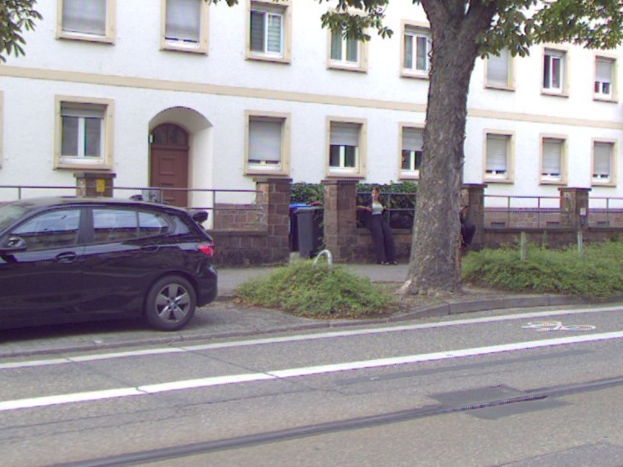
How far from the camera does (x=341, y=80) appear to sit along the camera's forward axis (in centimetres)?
2412

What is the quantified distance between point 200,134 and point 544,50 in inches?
576

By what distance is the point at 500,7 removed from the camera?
40.0 ft

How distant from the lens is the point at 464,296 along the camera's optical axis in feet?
38.2

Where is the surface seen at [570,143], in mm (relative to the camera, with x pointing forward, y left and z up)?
(30190, -9146, 3090)

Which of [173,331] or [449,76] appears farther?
[449,76]

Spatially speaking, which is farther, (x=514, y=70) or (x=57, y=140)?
(x=514, y=70)

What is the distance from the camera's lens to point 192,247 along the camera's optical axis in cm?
949

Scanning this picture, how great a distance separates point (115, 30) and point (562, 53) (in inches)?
664

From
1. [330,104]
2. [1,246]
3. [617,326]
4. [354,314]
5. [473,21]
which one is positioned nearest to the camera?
[1,246]

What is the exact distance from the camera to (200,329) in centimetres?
935

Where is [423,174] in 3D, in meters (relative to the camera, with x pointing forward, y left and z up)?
(12.36, -1.64, 0.85)

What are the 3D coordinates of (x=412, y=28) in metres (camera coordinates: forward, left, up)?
(25.79, -3.09, 6.13)

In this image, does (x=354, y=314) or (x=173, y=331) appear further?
(x=354, y=314)

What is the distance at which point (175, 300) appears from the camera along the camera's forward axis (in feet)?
30.9

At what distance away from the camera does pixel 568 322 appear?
10.3 meters

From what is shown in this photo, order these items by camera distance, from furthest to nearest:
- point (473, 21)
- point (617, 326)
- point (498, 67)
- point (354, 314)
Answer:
point (498, 67)
point (473, 21)
point (354, 314)
point (617, 326)

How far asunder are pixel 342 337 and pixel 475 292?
375 centimetres

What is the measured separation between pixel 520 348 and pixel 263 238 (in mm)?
7874

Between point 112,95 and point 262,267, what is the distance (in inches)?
304

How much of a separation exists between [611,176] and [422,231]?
21.6 m

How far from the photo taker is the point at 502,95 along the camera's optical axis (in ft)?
92.1

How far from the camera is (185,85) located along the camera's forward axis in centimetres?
2118
